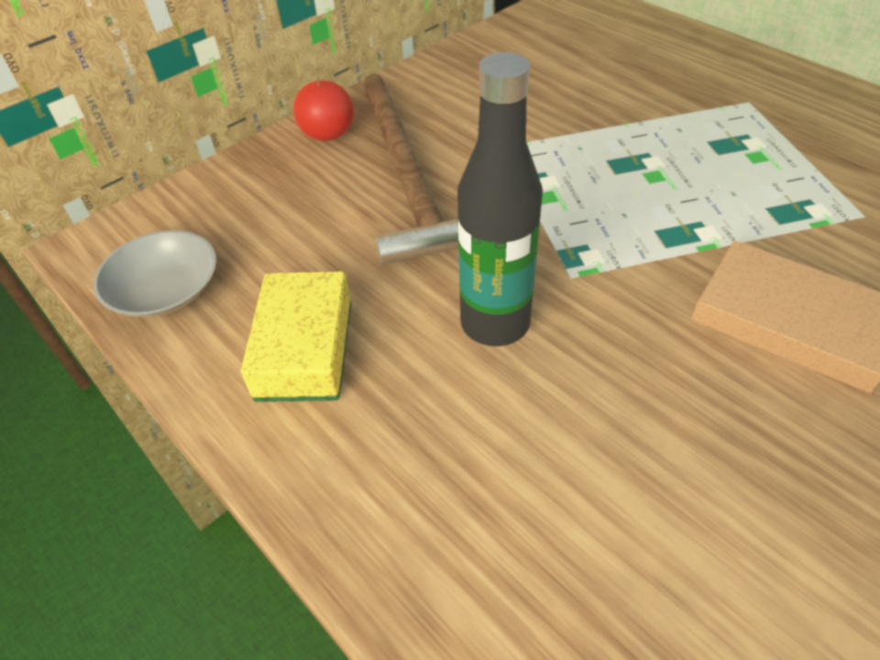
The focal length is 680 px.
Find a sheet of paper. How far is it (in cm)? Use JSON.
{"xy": [676, 189], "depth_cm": 68.9}
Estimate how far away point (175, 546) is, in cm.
141.5
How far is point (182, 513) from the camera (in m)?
1.462
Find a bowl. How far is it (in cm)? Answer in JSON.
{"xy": [155, 273], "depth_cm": 63.2}
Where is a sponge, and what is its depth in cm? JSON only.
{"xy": [298, 337], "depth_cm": 52.8}
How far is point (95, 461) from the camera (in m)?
1.554
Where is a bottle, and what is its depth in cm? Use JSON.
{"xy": [499, 210], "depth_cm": 45.9}
